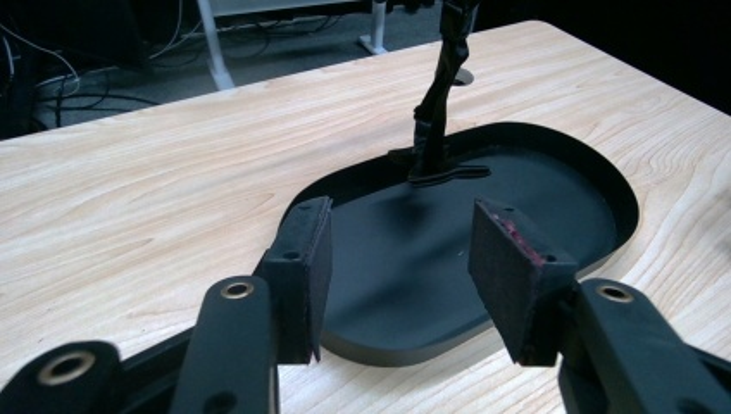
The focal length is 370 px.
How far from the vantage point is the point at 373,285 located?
0.263 metres

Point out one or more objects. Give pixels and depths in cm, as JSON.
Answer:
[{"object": "post", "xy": [437, 130], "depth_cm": 26.5}, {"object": "tray", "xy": [604, 185], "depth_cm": 33.3}]

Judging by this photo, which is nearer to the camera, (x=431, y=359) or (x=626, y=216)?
(x=431, y=359)

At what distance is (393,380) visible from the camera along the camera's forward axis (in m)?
0.226

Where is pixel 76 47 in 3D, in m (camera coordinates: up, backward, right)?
(0.589, -1.370, -1.063)

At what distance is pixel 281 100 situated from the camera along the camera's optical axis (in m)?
0.408

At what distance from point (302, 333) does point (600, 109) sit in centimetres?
48.6

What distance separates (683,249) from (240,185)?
374mm

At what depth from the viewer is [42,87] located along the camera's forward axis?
1418mm

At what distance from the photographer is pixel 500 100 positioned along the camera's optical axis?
436mm

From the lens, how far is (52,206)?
295 millimetres

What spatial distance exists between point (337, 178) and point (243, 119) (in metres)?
0.148

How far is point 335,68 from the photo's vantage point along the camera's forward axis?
0.461 m

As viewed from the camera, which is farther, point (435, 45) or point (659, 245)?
point (435, 45)

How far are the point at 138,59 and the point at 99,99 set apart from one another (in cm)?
26.0

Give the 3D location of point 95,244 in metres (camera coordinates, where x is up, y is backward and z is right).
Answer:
(-0.028, -0.275, -0.199)

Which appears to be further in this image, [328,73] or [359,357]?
[328,73]

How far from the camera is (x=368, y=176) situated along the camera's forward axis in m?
0.314
